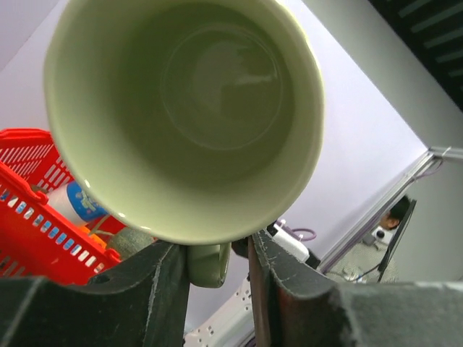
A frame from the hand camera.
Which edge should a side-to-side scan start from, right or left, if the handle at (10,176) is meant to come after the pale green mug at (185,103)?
right
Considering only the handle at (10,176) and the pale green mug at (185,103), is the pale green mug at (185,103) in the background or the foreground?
the foreground
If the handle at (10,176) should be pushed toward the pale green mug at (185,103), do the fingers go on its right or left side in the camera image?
left
